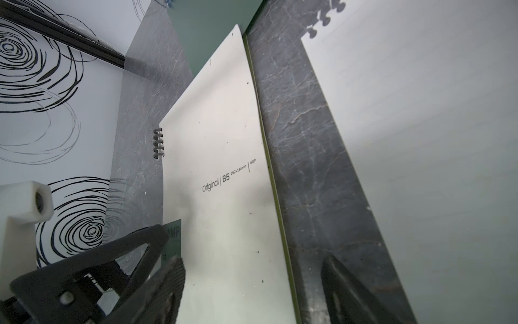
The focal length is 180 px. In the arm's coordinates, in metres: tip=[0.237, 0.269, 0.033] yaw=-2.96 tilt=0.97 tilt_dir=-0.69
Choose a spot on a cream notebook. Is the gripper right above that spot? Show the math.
Cream notebook: pixel (220, 213)
Going straight down, the gripper lands at: (283, 255)
Gap right in the image: about -0.063 m
Gap up in the image: about 0.022 m
Image right, in the arm's axes = (cos(yaw), sin(yaw)) = (cos(-2.96), sin(-2.96)) = (-0.984, -0.181)
Image up, in the arm's axes = (-sin(yaw), cos(yaw)) = (0.181, -0.984)
Move = gap right * image right + gap up * image up = -0.063 * (-0.984, -0.181) + 0.022 * (0.181, -0.984) = (0.066, -0.010) m
New position = tip + move = (0.237, 0.269) + (0.066, -0.010) = (0.303, 0.259) m
Distance to move = sqrt(0.066^2 + (-0.010)^2) = 0.067 m
Lined up (within 0.02 m)? 0.067 >= 0.02, so no
